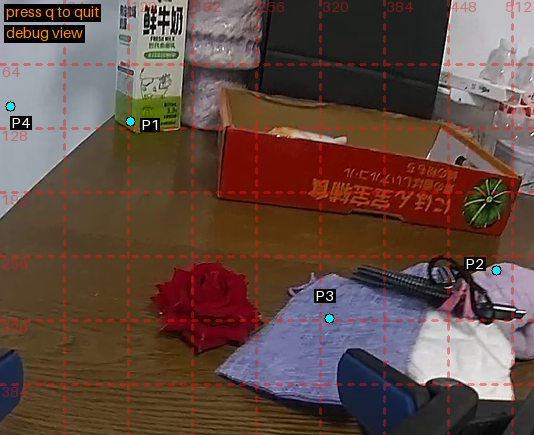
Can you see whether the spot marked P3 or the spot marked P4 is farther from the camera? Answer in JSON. {"estimate": "spot marked P4"}
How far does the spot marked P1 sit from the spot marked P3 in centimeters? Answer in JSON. {"estimate_cm": 45.7}
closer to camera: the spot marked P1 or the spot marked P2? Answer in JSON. {"estimate": "spot marked P2"}
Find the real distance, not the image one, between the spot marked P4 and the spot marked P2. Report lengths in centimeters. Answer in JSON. {"estimate_cm": 81.3}
